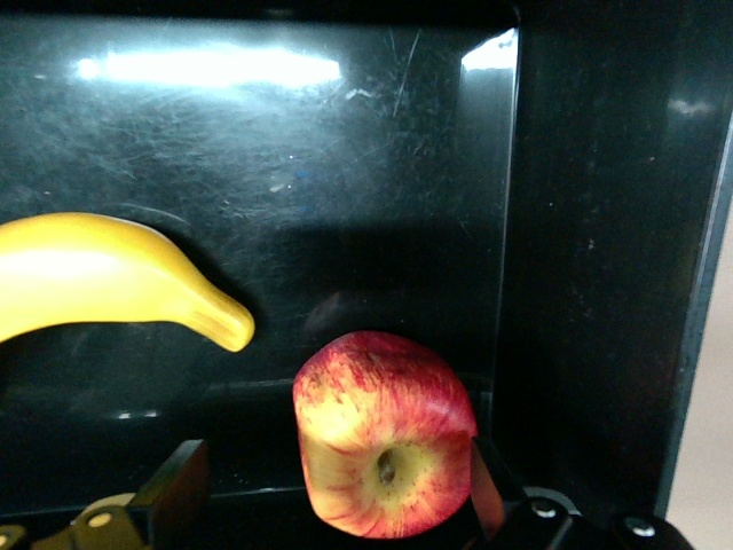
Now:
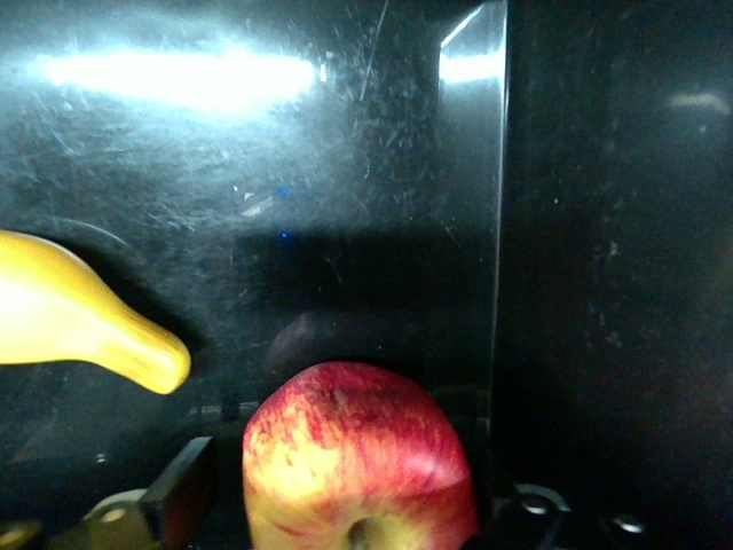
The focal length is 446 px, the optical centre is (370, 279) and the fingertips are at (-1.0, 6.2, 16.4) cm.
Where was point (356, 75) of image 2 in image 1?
[391, 95]
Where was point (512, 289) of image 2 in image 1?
[514, 274]
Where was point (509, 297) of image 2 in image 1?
[511, 281]
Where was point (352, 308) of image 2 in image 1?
[380, 288]
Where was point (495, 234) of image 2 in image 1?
[502, 229]
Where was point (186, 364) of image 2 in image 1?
[251, 328]
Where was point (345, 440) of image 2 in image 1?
[382, 386]
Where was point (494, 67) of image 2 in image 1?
[505, 89]
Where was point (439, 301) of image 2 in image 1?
[453, 284]
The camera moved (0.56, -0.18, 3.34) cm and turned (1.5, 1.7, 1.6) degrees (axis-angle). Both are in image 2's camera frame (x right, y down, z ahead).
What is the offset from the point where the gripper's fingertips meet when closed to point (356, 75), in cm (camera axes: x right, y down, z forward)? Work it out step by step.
In image 1: (391, 95)
Lens distortion: small
Without the rotation = (391, 95) rotated by (-1.5, -1.7, -1.6) degrees = (373, 108)
Parallax in y = 108 - 75 = 33 px
Pixels from centre = 108 - 279 = -171 px
Depth = (focal length * move down - pixels from centre * move ahead) / parallax = (446 * (-0.18) - (-171) * 3.34) / 33 = (-80.28 - (-571.14)) / 33 = 490.86 / 33 = 14.9 cm
Right of the camera = (x - centre x) * depth / focal length = (356 - 370) * 14.9 / 446 = -0.5 cm
Down from the camera = (y - centre y) * depth / focal length = (75 - 279) * 14.9 / 446 = -6.8 cm
Offset = (right, down, depth) - fingertips = (-0.5, -6.8, 14.9) - (-1.0, 6.2, 16.4) = (0.5, -13.0, -1.5) cm
If I closed now, would that point be between the fingertips? no
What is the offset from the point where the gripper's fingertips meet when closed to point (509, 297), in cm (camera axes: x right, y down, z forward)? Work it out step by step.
In image 1: (511, 281)
Lens distortion: small, but there's too little parallax to triangulate reliably
Depth by eye ≈ 16.0 cm
Right of the camera = (x - centre x) * depth / focal length = (509 - 370) * 16.0 / 446 = 5.0 cm
Down from the camera = (y - centre y) * depth / focal length = (297 - 279) * 16.0 / 446 = 0.6 cm
Offset = (right, down, depth) - fingertips = (5.0, 0.6, 16.0) - (-1.0, 6.2, 16.4) = (6.0, -5.6, -0.4) cm
If I closed now, would that point be between the fingertips? no
